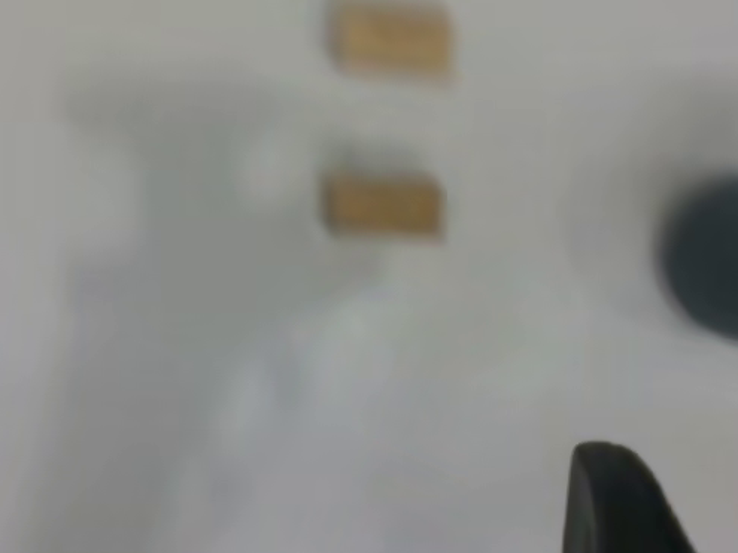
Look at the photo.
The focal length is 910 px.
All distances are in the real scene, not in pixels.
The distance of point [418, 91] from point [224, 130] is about 10.9 centimeters.
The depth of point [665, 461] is 55.0 centimeters.
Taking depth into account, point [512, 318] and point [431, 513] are 12.4 centimeters apart.
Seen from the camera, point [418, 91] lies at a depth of 51.1 centimeters.
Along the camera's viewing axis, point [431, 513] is 53.3 centimeters out.
